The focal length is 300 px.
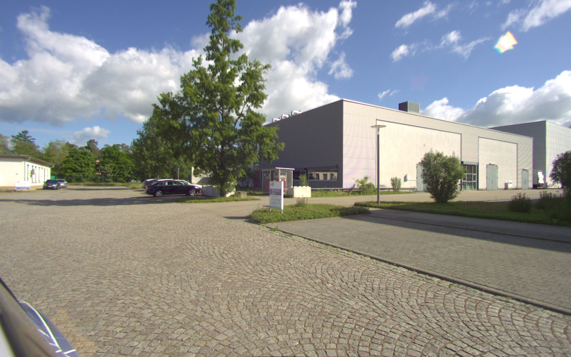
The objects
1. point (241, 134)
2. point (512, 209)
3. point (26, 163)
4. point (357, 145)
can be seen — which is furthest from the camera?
point (26, 163)

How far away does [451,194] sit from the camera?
1566 centimetres

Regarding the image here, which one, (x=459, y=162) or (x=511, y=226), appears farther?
(x=459, y=162)

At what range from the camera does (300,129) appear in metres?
33.4

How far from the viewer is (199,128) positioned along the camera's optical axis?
19.2m

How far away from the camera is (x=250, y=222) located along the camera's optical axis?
31.6 ft

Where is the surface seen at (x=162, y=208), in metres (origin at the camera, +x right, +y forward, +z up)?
(-5.99, 14.99, -1.51)

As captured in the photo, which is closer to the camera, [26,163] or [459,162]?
[459,162]

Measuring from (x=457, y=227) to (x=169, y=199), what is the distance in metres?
19.2

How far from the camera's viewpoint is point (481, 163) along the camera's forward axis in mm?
41210

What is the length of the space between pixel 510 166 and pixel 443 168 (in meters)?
40.8

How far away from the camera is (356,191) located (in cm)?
2658

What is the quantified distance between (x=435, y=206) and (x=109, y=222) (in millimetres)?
12395

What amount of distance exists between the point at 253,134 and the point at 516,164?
4827 centimetres

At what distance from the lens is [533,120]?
180ft

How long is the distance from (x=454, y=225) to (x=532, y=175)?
5598cm

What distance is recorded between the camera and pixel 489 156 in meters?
42.5

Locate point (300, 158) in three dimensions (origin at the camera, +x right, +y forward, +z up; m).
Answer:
(2.19, 33.14, 2.05)

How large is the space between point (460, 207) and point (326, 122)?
18662 mm

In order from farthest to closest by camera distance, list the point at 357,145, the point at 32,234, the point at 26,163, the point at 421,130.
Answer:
the point at 26,163 → the point at 421,130 → the point at 357,145 → the point at 32,234

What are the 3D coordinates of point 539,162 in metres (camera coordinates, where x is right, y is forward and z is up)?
(47.09, 54.01, 2.60)

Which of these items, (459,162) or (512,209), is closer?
(512,209)

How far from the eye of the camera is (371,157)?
29689mm
